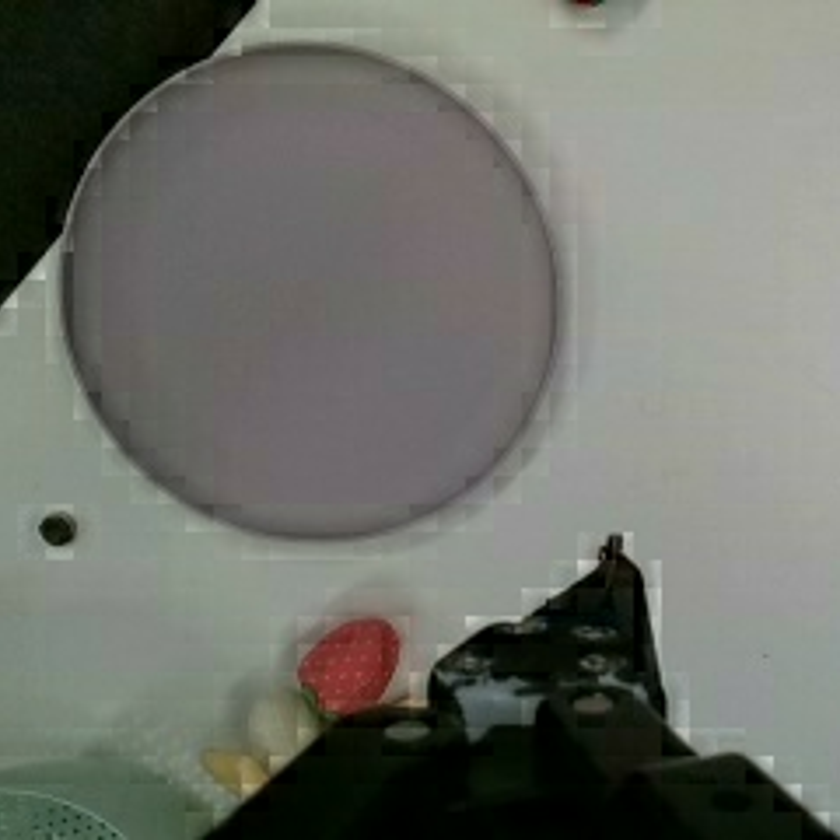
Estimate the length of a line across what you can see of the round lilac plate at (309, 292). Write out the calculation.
True span ~ 21.7 cm
Edges: (64, 292), (558, 292)
Span in the image = 558 - 64 = 494 px
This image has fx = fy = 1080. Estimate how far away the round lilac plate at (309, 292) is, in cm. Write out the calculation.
Distance = focal length * true span / span in the image = 1080 * 21.7 / 494 = 47.4 cm
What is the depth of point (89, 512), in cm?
49.5
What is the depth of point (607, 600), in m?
0.14
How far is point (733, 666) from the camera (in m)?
0.49
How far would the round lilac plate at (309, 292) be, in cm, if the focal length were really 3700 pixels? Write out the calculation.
Distance = focal length * true span / span in the image = 3700 * 21.7 / 494 = 162.5 cm
